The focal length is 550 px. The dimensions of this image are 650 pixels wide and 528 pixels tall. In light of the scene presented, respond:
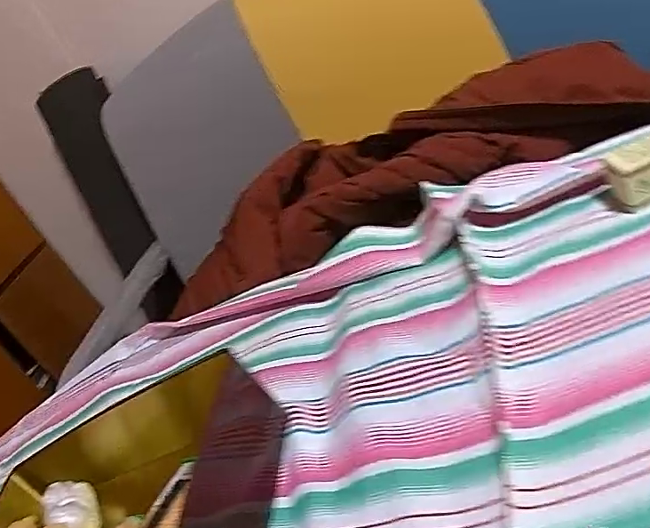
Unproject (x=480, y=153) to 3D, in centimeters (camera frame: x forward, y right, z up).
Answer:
(50.9, 14.6, 11.1)

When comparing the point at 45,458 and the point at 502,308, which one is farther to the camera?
the point at 45,458

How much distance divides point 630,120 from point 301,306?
0.322 meters

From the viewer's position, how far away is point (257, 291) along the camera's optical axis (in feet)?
1.565

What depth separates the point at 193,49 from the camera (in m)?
0.997

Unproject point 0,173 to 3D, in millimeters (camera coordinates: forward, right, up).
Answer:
(1408, -960, 317)

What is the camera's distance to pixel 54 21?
1.190m

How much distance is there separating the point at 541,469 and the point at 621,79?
1.441 ft

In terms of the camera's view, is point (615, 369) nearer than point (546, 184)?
Yes

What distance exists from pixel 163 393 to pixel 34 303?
124.4 centimetres

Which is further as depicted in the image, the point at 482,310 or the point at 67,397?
the point at 67,397

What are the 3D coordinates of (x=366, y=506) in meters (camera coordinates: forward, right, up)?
(0.211, 0.016, -0.100)

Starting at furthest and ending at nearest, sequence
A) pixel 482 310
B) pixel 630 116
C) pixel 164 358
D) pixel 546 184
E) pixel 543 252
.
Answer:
pixel 164 358, pixel 630 116, pixel 546 184, pixel 543 252, pixel 482 310

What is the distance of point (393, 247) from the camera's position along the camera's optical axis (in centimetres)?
39.2

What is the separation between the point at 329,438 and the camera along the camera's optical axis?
26.9cm

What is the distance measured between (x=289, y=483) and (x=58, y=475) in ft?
0.786

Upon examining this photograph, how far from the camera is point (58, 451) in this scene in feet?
1.206

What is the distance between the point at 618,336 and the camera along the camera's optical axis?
219mm

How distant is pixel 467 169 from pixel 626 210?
22.5 cm

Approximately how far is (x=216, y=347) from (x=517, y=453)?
0.309 meters

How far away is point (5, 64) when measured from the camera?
124.8 cm

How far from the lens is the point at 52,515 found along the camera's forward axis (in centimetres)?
30.3

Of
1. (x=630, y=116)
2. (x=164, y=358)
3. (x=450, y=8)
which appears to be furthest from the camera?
(x=450, y=8)
